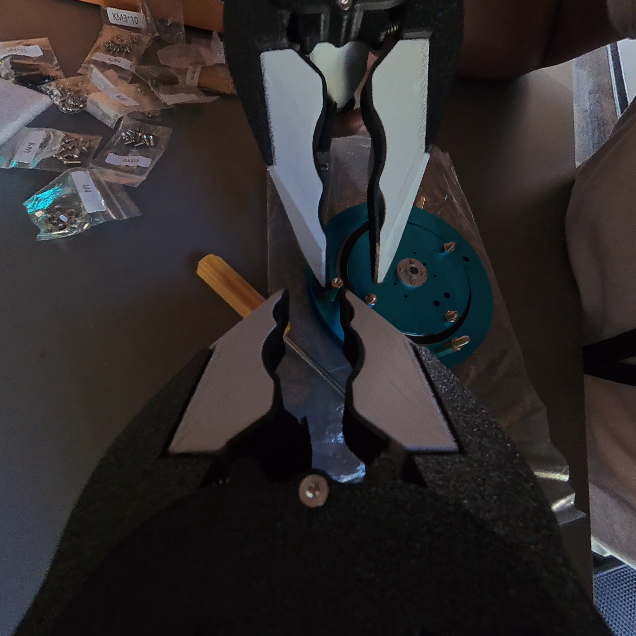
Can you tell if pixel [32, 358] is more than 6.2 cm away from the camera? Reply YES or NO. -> YES
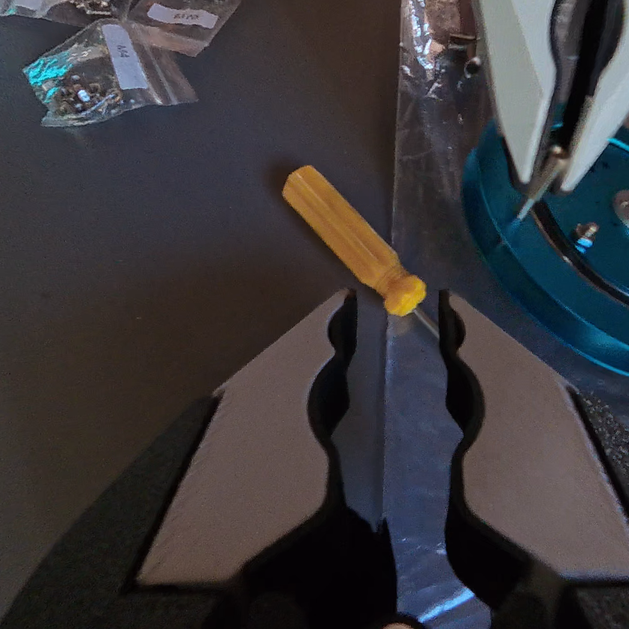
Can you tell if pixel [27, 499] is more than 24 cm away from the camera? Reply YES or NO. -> NO
